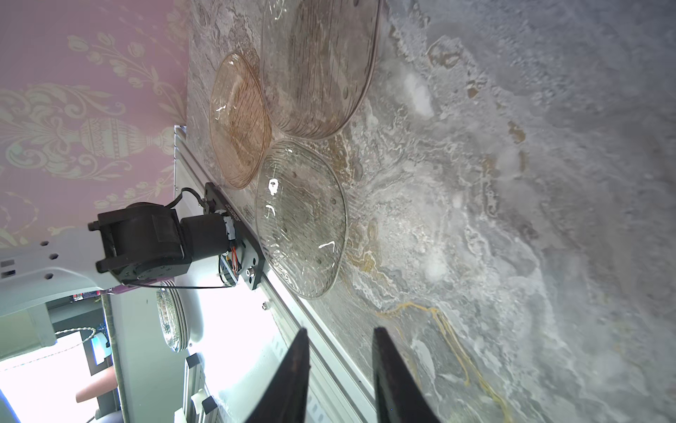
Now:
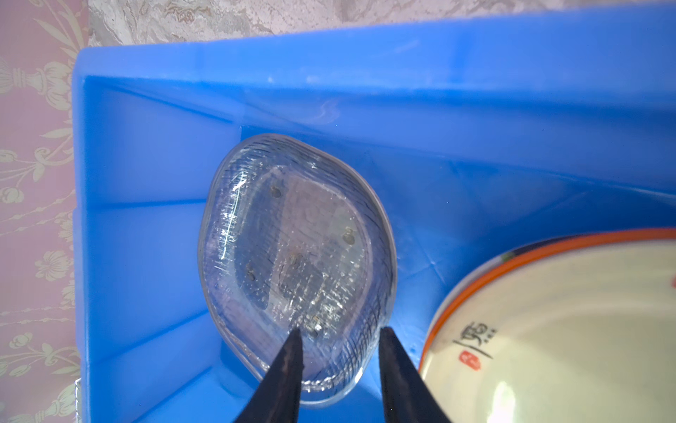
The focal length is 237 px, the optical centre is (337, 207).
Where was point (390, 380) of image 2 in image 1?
on the gripper
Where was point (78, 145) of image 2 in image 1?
out of view
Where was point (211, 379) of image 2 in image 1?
out of view
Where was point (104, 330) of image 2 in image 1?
out of view
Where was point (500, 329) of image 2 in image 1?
out of view
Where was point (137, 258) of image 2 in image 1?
out of view
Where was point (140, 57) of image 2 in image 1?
out of view
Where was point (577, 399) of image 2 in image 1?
out of view
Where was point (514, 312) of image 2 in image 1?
out of view
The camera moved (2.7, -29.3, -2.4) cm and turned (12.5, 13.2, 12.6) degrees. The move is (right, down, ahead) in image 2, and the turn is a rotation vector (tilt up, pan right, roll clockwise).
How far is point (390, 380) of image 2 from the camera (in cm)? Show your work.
Match in image 1: it moves with the camera, so can't triangulate
Depth by eye ≈ 7.8 cm
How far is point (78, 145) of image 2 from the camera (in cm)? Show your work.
Match in image 1: out of view, so can't triangulate
Depth by eye ≈ 12.6 cm
